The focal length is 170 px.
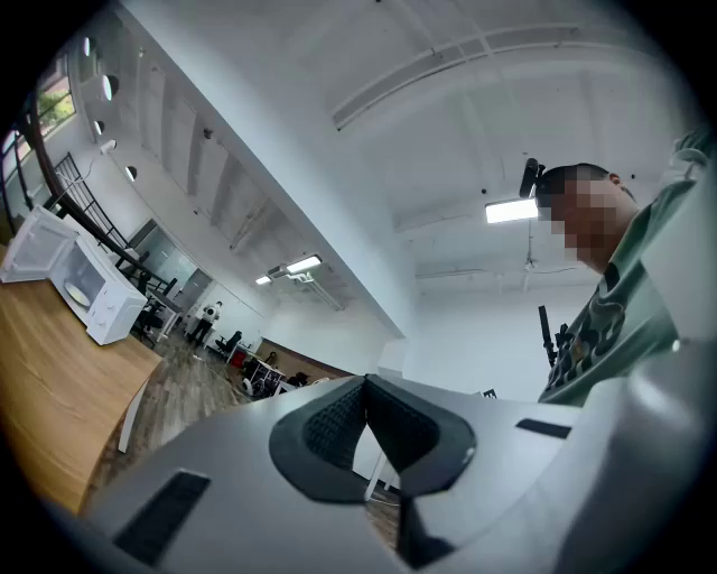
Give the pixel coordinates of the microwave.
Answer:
[84, 287]

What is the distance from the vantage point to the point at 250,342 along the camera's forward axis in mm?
5406

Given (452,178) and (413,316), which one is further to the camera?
(413,316)

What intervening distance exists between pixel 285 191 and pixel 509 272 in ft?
9.34

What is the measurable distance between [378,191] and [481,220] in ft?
4.46

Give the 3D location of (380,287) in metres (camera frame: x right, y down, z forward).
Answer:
(0.219, -0.046, 2.056)

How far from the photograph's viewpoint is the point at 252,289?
18.609ft

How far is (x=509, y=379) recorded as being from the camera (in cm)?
151.5

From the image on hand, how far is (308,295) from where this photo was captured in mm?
4996

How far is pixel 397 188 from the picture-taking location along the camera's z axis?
2031 millimetres

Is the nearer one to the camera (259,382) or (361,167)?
(361,167)

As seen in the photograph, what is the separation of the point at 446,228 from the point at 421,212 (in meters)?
0.42

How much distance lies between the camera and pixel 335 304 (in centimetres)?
410.8

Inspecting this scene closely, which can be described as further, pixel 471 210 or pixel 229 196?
pixel 229 196

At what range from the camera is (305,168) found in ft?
4.19

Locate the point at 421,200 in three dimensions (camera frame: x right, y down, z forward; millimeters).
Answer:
(786, -1212, 2022)

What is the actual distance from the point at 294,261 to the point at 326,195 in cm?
226.2

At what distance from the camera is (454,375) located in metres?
1.93
